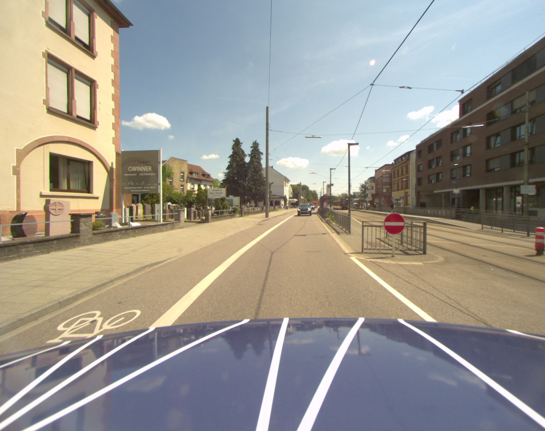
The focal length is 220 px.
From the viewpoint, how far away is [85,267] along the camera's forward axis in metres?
5.95

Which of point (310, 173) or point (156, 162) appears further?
point (310, 173)

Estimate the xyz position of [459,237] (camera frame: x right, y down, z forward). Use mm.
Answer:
(9244, 1092, 10469)

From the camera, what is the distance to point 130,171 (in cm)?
1187

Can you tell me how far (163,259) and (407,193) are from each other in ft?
191

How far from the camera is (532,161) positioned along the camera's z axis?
20863 millimetres

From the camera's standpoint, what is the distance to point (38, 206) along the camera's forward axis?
8984 mm

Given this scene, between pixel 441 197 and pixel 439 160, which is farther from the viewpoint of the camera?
pixel 441 197

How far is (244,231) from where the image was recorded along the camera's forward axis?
559 inches

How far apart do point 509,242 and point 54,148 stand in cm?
1950

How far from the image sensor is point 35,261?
6214mm

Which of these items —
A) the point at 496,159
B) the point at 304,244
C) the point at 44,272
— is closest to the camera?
the point at 44,272

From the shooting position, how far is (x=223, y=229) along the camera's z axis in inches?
569

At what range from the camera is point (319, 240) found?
967 centimetres

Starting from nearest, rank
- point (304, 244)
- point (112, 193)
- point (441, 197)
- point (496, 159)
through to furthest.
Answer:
point (304, 244), point (112, 193), point (496, 159), point (441, 197)

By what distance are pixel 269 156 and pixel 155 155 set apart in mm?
14351

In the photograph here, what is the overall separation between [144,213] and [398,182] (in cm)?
6040

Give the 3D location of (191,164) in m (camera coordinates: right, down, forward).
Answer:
(-22.07, -13.99, 62.68)

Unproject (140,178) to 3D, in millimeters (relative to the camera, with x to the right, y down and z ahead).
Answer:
(-6710, -1886, 11779)

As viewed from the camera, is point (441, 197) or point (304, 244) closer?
point (304, 244)

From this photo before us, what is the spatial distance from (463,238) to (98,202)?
17.8m

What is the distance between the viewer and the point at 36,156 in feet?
29.1

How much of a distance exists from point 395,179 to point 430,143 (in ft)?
68.6
